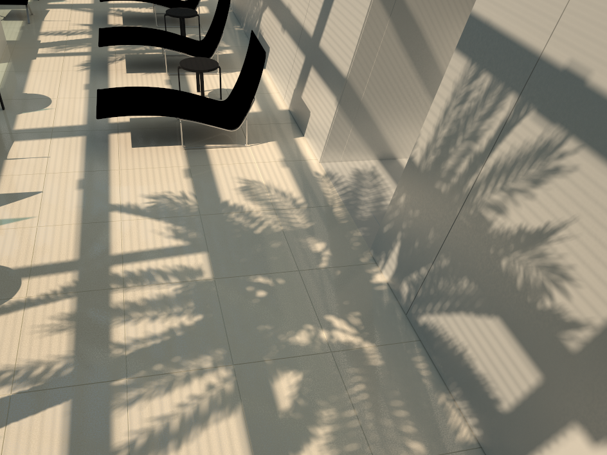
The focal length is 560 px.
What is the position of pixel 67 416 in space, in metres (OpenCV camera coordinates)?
(-1.69, 1.33, 3.82)

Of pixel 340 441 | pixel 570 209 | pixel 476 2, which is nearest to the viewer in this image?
pixel 570 209

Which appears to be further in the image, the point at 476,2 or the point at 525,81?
the point at 476,2

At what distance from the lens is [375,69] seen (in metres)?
6.96

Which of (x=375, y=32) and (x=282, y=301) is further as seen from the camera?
(x=375, y=32)

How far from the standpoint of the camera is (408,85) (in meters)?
7.17

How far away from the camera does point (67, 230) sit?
578cm

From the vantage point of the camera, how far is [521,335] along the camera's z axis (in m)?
3.67

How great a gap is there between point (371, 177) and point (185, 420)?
4250 millimetres

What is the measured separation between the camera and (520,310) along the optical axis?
3.71 meters

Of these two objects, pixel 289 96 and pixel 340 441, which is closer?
pixel 340 441

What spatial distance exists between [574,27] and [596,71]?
1.26 ft

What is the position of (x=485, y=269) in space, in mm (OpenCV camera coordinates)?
(1326, 308, 4112)

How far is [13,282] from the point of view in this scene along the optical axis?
5029 millimetres

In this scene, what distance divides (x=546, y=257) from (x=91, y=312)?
3.60 meters

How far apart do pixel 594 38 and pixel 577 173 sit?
2.53 ft

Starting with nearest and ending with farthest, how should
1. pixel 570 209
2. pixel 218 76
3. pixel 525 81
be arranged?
pixel 570 209 < pixel 525 81 < pixel 218 76

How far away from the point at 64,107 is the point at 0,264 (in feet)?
12.1

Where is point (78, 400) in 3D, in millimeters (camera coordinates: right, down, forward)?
(-1657, 1252, 3953)

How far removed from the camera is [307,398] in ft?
13.5

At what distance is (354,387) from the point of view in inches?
167

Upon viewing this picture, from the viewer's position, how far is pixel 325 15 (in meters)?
7.78

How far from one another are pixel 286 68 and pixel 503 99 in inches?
211
